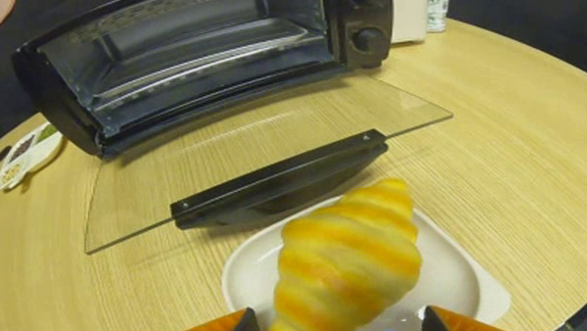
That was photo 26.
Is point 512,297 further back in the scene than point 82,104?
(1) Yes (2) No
(2)
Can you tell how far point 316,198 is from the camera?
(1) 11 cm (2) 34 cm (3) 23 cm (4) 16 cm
(3)
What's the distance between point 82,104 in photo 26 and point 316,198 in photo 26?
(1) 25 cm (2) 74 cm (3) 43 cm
(1)
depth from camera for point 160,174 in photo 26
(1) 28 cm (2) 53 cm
(1)
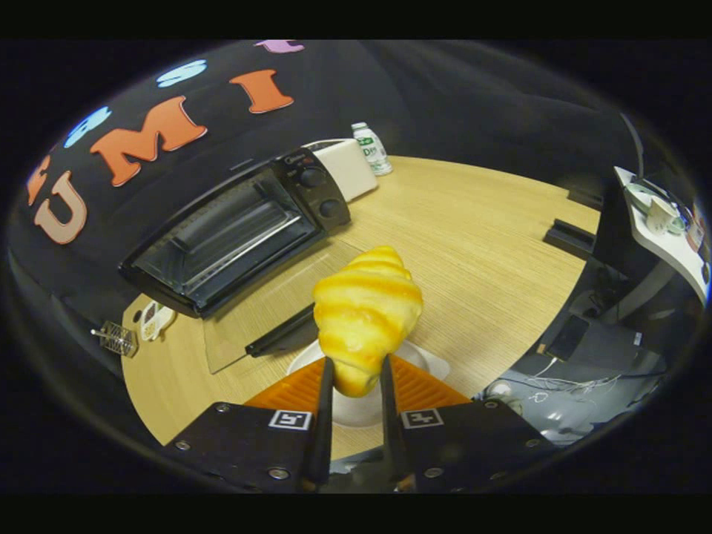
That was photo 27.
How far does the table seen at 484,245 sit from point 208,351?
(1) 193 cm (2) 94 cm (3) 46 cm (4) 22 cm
(3)
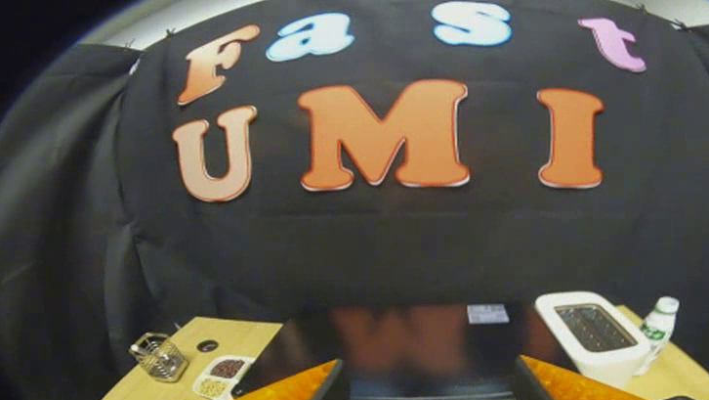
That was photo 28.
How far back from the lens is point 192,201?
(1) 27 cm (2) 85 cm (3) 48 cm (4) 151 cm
(2)
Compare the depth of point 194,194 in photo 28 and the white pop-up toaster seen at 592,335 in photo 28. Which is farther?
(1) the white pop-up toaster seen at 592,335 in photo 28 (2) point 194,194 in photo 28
(2)
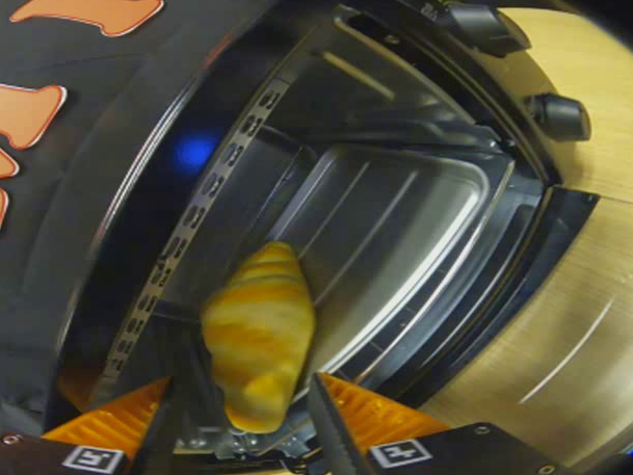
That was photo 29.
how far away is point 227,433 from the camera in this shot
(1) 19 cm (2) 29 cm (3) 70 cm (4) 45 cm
(1)
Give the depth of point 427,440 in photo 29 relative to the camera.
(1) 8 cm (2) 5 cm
(1)
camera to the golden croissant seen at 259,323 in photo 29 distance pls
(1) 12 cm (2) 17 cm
(2)
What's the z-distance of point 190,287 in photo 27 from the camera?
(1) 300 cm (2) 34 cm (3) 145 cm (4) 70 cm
(2)
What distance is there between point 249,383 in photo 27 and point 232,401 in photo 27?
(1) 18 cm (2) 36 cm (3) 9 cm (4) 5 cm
(4)
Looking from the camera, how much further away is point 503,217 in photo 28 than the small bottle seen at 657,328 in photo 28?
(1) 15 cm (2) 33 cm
(2)
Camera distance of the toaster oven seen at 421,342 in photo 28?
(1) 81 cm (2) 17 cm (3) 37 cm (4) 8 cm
(3)
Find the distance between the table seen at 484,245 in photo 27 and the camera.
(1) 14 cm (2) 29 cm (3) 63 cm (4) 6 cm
(2)
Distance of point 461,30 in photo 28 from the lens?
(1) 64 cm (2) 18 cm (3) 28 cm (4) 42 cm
(1)
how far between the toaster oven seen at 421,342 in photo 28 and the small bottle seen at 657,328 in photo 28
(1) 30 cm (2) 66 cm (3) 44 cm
(3)
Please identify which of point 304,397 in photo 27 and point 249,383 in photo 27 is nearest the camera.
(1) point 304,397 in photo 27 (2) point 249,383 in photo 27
(1)
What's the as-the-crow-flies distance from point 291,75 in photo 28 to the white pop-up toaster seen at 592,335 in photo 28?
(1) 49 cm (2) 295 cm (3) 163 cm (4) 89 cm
(4)
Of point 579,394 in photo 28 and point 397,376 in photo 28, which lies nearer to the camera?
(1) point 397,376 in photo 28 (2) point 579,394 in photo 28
(2)
